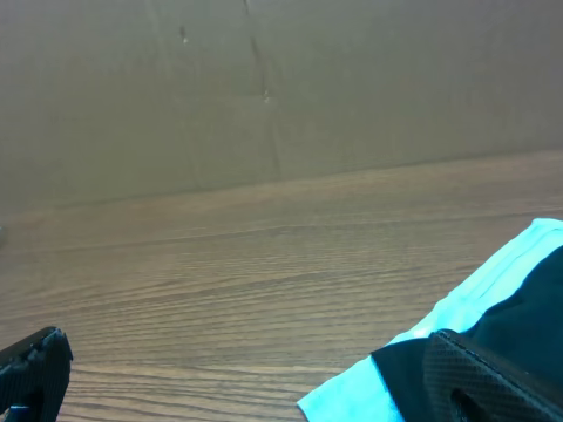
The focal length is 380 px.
Query: From the fingertips, how far forward (along the gripper axis) is the garment at 352,397?
(A) 0.247 metres
(B) 0.358 metres
(C) 0.170 metres
(D) 0.118 metres
Result: (D) 0.118 metres
Query: Is the target, the garment at 352,397, left or right of where the fingers are?
(A) right
(B) left
Result: (A) right
